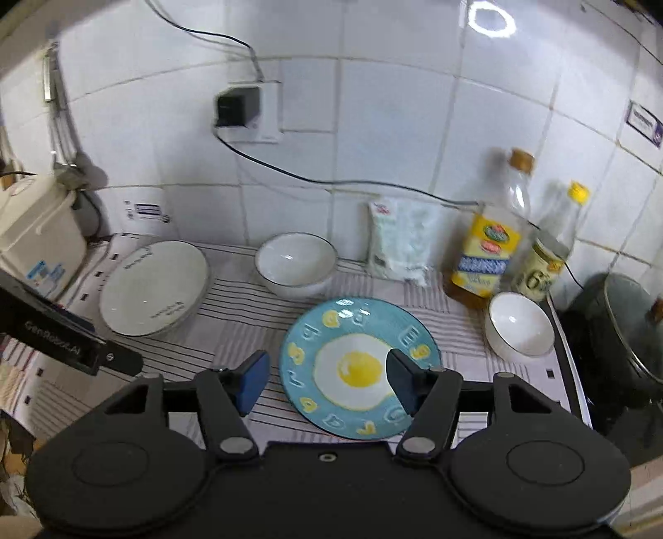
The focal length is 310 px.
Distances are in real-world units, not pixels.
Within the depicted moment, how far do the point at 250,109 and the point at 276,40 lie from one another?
4.34 inches

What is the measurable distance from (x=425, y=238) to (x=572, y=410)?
14.41 inches

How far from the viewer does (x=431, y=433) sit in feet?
0.198

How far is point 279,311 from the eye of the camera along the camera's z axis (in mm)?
454

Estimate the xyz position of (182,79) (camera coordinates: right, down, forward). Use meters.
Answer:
(-0.214, -0.309, 0.348)

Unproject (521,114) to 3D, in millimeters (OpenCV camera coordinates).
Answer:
(280, -245, 324)

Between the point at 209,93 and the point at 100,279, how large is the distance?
393 mm

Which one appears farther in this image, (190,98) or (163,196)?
(163,196)

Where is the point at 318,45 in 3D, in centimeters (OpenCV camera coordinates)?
(-0.8, -31.2, 31.1)

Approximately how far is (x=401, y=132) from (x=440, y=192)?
0.113 metres

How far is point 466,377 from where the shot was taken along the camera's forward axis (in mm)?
383

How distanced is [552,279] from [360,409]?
1.190ft

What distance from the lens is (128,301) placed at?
1.469ft

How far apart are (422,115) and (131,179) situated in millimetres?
517

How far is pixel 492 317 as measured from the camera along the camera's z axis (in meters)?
0.414

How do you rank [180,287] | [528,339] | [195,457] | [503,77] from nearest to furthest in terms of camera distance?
[195,457], [503,77], [528,339], [180,287]

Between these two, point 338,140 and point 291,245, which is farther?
point 291,245

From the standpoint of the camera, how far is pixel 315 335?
40.4 centimetres

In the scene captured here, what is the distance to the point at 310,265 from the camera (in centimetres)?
49.0

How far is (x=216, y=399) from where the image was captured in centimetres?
7.6

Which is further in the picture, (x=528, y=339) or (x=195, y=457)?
(x=528, y=339)

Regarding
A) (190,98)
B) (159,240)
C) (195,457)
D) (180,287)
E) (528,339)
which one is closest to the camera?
(195,457)

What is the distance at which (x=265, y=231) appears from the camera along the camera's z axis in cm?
53.4
